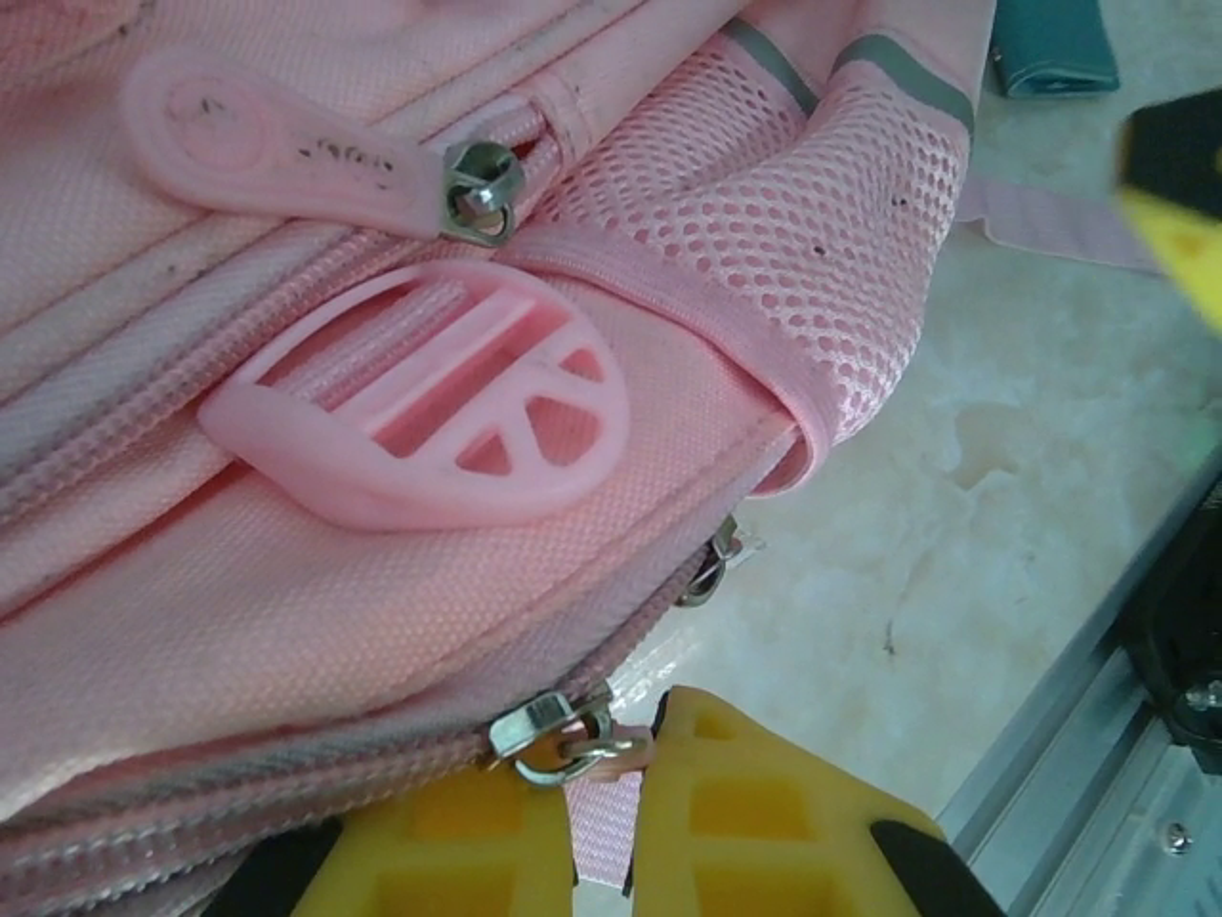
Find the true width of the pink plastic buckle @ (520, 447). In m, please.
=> ~0.040 m
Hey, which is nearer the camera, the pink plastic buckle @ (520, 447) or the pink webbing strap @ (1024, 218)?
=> The pink plastic buckle
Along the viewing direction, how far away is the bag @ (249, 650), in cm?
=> ~5.7 cm
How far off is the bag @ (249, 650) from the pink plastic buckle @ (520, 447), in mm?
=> ~28 mm
